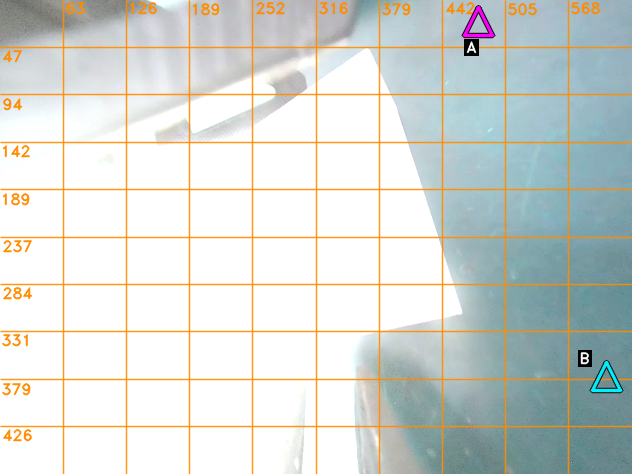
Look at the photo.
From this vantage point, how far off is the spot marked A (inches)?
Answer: The spot marked A sits 5 inches from the camera.
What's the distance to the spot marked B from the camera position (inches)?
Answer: The range from the camera to the spot marked B is 3 inches.
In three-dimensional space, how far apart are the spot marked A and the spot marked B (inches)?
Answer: Going straight from the spot marked A to the spot marked B covers 6 inches.
